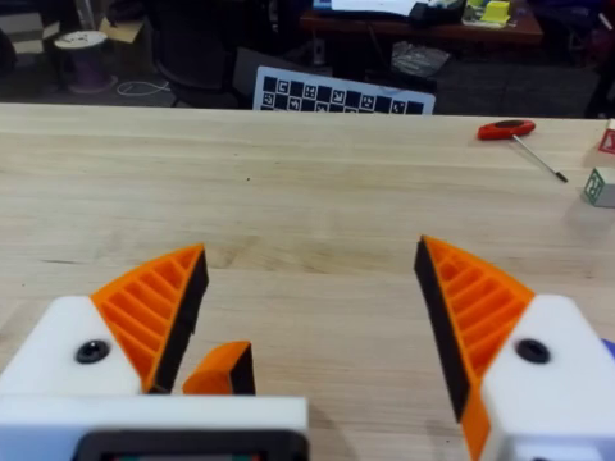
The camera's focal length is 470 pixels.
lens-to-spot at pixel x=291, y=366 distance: 33.1 cm
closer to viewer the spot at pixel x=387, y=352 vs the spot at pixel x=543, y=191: the spot at pixel x=387, y=352
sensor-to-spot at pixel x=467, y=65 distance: 311.4 cm
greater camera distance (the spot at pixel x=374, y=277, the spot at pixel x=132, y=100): the spot at pixel x=132, y=100
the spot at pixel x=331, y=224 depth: 45.4 cm
